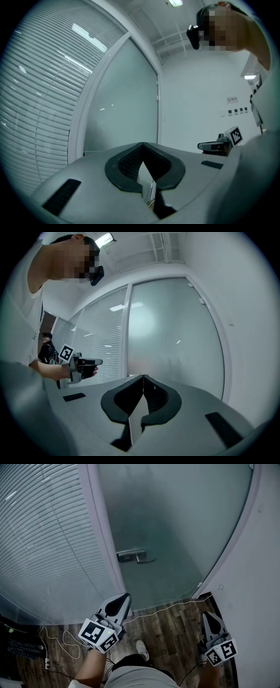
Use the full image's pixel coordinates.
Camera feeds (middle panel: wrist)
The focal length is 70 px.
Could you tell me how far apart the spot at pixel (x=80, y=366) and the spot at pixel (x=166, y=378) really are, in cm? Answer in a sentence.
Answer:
Measured point to point, the spot at pixel (x=80, y=366) and the spot at pixel (x=166, y=378) are 54.1 centimetres apart.
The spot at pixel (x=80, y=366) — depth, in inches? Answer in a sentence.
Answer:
Seen from the camera, the spot at pixel (x=80, y=366) lies at a depth of 9.3 inches.
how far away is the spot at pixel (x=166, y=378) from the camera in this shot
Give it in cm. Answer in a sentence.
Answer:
From the lens, the spot at pixel (x=166, y=378) is about 44.7 centimetres away.
